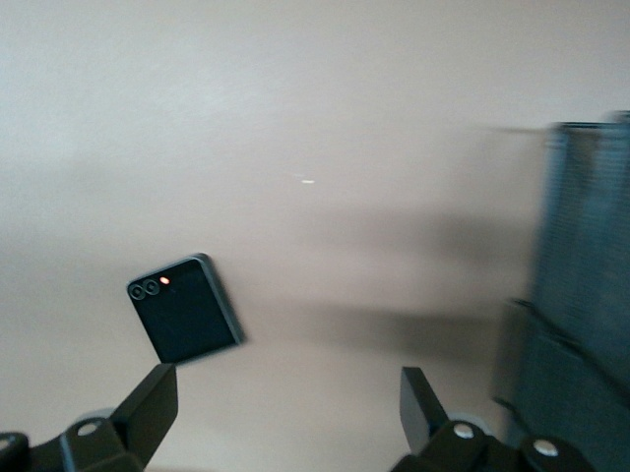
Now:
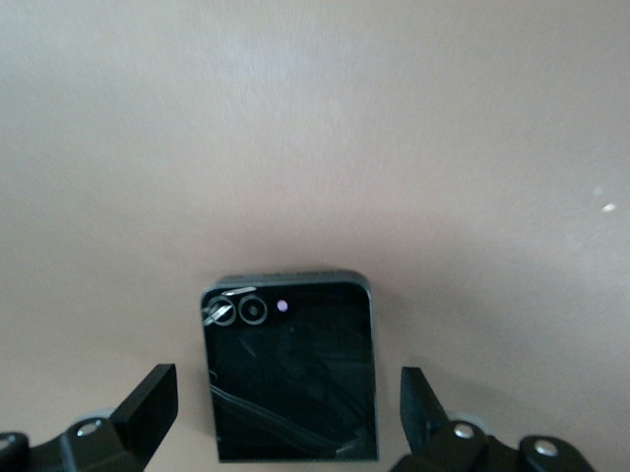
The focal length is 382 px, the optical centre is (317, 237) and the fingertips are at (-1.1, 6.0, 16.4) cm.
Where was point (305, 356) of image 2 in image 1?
[183, 302]
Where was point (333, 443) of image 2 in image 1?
[212, 340]
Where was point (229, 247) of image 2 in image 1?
[131, 257]
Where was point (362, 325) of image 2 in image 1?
[204, 278]
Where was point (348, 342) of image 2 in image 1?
[201, 289]
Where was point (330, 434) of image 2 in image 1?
[213, 336]
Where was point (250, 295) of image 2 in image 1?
[147, 279]
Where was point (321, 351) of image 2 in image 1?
[191, 298]
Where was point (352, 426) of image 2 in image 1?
[218, 328]
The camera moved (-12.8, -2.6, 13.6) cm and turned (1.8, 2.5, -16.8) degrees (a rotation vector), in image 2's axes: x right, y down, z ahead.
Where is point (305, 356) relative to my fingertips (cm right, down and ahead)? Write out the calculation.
In image 1: (183, 302)
Lens distortion: small
With the camera's turn undone = (183, 302) rotated by (-1.8, -2.5, 16.8) degrees = (148, 271)
Disparity in x = 148 − 305 = -157 px
Pixels from centre = 148 − 317 = -169 px
Depth = (focal length × move right − pixels from centre × move ahead) ÷ disparity = (382 × (-12.8) − (-169) × 13.6) ÷ (-157) = (-4889.6 − (-2298.4)) ÷ (-157) = -2591.2 ÷ (-157) = 16.5 cm
Right of the camera = (x − centre x) × depth ÷ focal length = (305 − 317) × 16.5 ÷ 382 = -0.5 cm
Down from the camera = (y − centre y) × depth ÷ focal length = (356 − 237) × 16.5 ÷ 382 = 5.1 cm
Offset = (right, down, depth) − fingertips = (-0.5, 5.1, 16.5) − (-1.1, 6.0, 16.4) = (0.6, -0.9, 0.1) cm
Would the fingertips close on that exact spot? yes
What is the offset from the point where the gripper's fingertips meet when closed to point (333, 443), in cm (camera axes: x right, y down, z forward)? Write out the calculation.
In image 1: (212, 340)
Lens distortion: small
With the camera's turn undone = (212, 340) rotated by (-1.8, -2.5, 16.8) degrees = (165, 316)
Disparity in x = 165 − 333 = -168 px
Pixels from centre = 165 − 317 = -152 px
Depth = (focal length × move right − pixels from centre × move ahead) ÷ disparity = (382 × (-12.8) − (-152) × 13.6) ÷ (-168) = (-4889.6 − (-2067.2)) ÷ (-168) = -2822.4 ÷ (-168) = 16.8 cm
Right of the camera = (x − centre x) × depth ÷ focal length = (333 − 317) × 16.8 ÷ 382 = 0.7 cm
Down from the camera = (y − centre y) × depth ÷ focal length = (443 − 237) × 16.8 ÷ 382 = 9.1 cm
Offset = (right, down, depth) − fingertips = (0.7, 9.1, 16.8) − (-1.1, 6.0, 16.4) = (1.8, 3.1, 0.4) cm
Would the fingertips close on that exact spot? no
